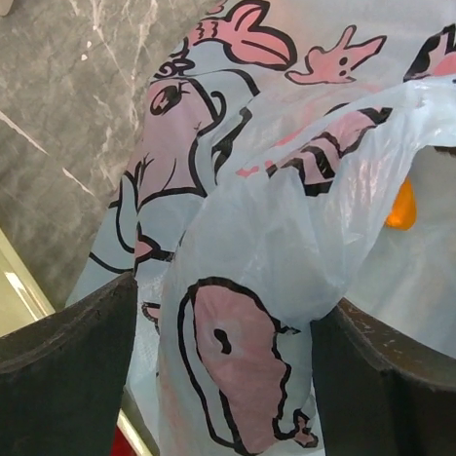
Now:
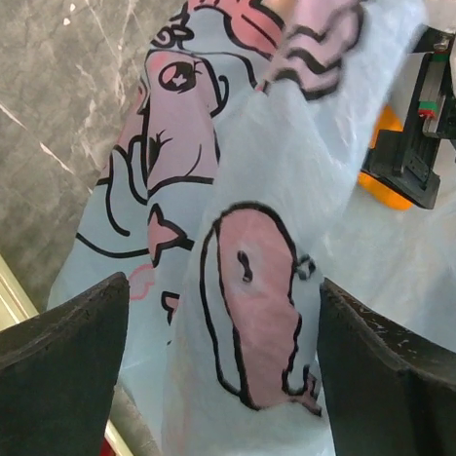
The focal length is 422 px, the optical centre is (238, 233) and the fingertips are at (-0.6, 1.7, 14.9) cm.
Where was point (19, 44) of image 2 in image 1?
[43, 80]
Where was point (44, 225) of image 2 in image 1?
[67, 243]
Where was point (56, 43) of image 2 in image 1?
[74, 77]
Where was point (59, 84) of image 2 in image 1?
[79, 114]
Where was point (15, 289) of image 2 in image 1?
[43, 304]
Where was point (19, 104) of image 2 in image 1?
[44, 134]
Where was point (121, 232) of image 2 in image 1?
[128, 250]
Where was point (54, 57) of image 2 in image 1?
[73, 89]
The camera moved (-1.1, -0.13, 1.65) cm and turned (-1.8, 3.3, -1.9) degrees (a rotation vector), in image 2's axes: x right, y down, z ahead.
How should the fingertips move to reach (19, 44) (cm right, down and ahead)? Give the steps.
In image 1: (43, 80)
Lens distortion: small
Without the rotation = (43, 80) rotated by (1.8, -3.3, 1.9) degrees = (16, 53)
Parallax in y = 53 − 44 = 9 px, too small to triangulate
Depth ≈ 26.1 cm
Right of the camera ≈ -13.7 cm
Down from the camera ≈ -11.9 cm
From the fingertips = (right, down, depth) − fingertips = (-13.7, -11.9, 26.1) − (-0.6, 1.7, 14.9) = (-13.1, -13.6, 11.2) cm
If I closed now, would that point be between the fingertips? no
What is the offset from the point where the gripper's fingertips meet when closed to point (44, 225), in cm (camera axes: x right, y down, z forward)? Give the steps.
In image 1: (67, 243)
Lens distortion: small
Without the rotation = (67, 243) rotated by (1.8, -3.3, 1.9) degrees = (38, 224)
Parallax in x = 38 − 44 = -6 px, too small to triangulate
Depth ≈ 26.6 cm
Right of the camera = (x − centre x) × depth ÷ focal length = (44 − 238) × 26.6 ÷ 422 = -12.2 cm
Down from the camera = (y − centre y) × depth ÷ focal length = (225 − 233) × 26.6 ÷ 422 = -0.5 cm
From the fingertips = (right, down, depth) − fingertips = (-12.2, -0.5, 26.6) − (-0.6, 1.7, 14.9) = (-11.6, -2.2, 11.7) cm
If I closed now, would that point be between the fingertips? no
